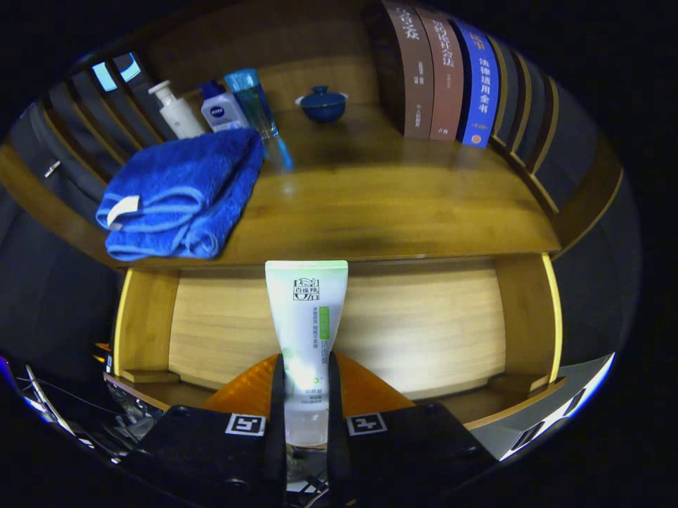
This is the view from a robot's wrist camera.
Q: I'd like the distance from the camera to the folded blue towel at (180, 194). Report lengths in cm. A rough figure will do.
A: Estimated at 16 centimeters.
Q: Between the white pump bottle at (175, 109) and the blue-capped bottle at (222, 107), how far is it in cm? A rough figure will do.
A: ~7 centimeters
Q: For this image, determine the depth of the blue-capped bottle at (222, 107). Report lengths in cm. A rough figure will do.
A: 23 centimeters or so.
Q: Tell me how far it is between the folded blue towel at (180, 194) and the small blue lidded bowl at (323, 104). Report lengths in cm. A rough figure will do.
A: Looks like 22 centimeters.
Q: I'd like the distance from the camera to the countertop at (389, 204). Report lengths in cm. A rough figure will do.
A: 20 centimeters, roughly.
Q: What distance is the white pump bottle at (175, 109) from the camera at in cm? A rough figure will do.
A: Depth: 20 centimeters.
Q: What distance separates the small blue lidded bowl at (323, 104) from the camera in cm? A rough figure will do.
A: I'd estimate 24 centimeters.
